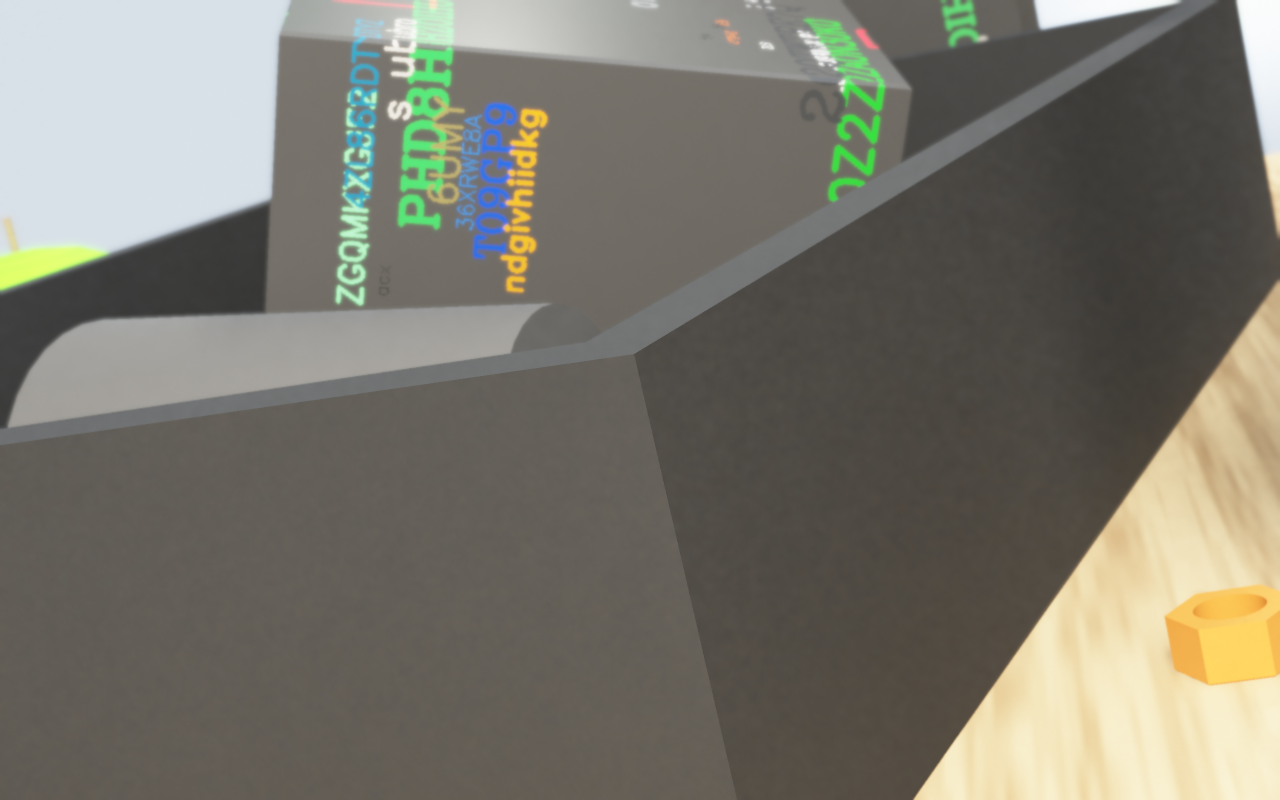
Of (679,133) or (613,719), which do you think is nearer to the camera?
(613,719)

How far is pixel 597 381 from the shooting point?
0.241m

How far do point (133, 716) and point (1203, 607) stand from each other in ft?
0.497

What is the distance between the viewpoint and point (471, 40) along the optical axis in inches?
16.80

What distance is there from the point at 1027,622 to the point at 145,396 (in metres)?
0.159

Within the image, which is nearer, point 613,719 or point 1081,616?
point 613,719

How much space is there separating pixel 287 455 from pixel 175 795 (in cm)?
5.2

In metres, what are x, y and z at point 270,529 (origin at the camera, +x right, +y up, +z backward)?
(-0.044, -0.015, -0.265)

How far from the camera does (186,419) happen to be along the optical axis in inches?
10.45

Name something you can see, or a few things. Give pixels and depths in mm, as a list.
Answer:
- box [559,146]: 429 mm

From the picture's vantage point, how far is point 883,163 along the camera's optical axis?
1.428 ft

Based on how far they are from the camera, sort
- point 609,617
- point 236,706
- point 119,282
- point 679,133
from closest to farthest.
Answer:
point 609,617 < point 236,706 < point 679,133 < point 119,282

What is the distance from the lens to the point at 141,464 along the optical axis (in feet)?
0.886

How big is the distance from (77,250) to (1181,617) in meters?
0.393

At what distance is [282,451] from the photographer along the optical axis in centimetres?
26.1

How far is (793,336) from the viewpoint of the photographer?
279 millimetres

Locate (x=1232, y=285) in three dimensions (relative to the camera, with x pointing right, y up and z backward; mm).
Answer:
(139, 27, -522)

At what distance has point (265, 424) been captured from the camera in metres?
0.261
